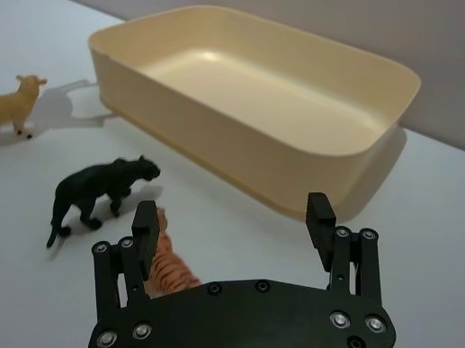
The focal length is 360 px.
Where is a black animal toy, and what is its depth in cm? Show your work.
Pixel: (111, 179)
Edges: (52, 216), (157, 168)
Size in the image = √((157 - 52)² + (216 - 168)²) = 115 px
Actual size ≈ 9.1 cm
Distance = focal length · actual size / size in the image = 360 · 9.1 / 115 = 28.5 cm
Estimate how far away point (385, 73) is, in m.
0.447
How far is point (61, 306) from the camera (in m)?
0.244
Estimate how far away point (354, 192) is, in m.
0.361
